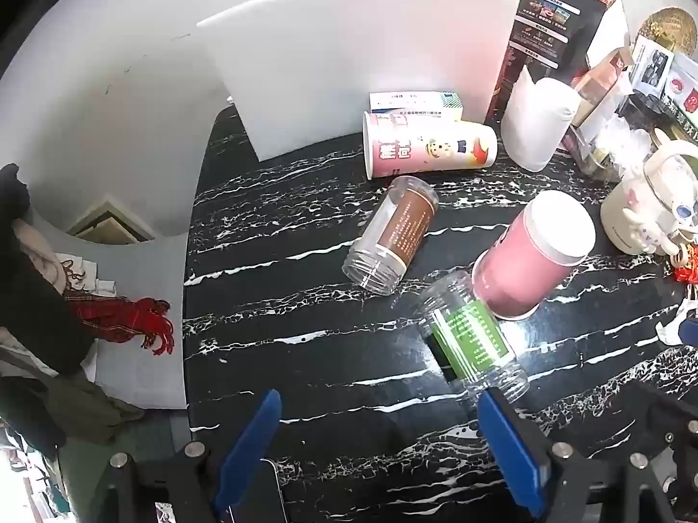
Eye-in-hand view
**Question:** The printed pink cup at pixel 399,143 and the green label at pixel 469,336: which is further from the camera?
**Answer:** The printed pink cup is deeper.

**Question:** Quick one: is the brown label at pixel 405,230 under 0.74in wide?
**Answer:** No.

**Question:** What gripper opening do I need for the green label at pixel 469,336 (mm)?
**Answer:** Just about 55mm.

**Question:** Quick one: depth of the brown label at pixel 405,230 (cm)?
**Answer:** It's 27cm away.

